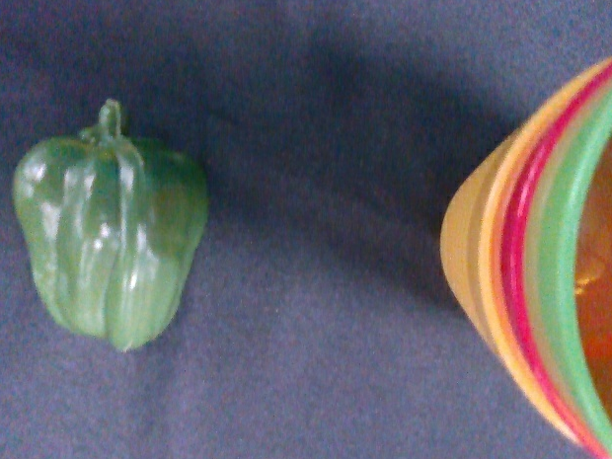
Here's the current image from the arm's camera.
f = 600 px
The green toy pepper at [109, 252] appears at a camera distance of 5.9 inches.
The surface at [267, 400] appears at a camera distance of 7.4 inches.
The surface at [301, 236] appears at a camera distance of 7.4 inches.
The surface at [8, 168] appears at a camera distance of 7.5 inches.
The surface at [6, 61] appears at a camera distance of 7.4 inches.
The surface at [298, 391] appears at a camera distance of 7.4 inches.
